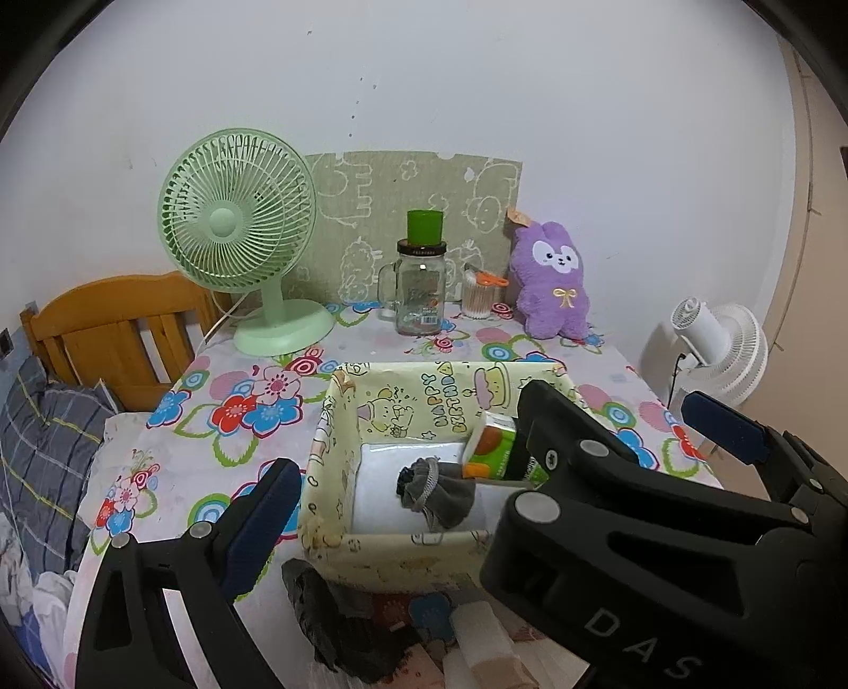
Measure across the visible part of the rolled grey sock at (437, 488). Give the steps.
Real size ≈ 5.1 cm
Edge pixels: (418, 512), (459, 463)
Size in pixels = sqrt((459 - 418)^2 + (512 - 463)^2) = 64 px
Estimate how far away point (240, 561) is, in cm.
6.3
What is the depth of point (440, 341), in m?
0.49
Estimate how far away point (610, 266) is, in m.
0.61
